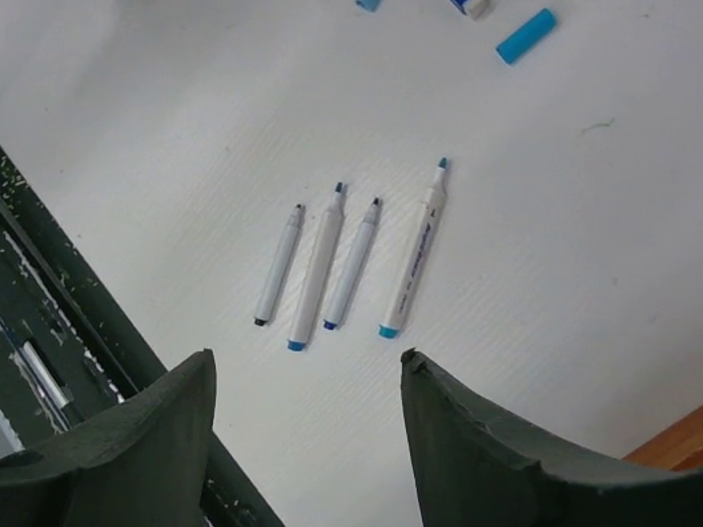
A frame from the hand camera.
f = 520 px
[INFO] gripper lateral delta to the blue cap seen at (534, 31): 123 mm right
[INFO] the white marker pen seen at (282, 257) lateral side relative to the gripper: Left
[INFO] the white marker pen seen at (282, 257) offset from the gripper tips along pointing direction: 157 mm
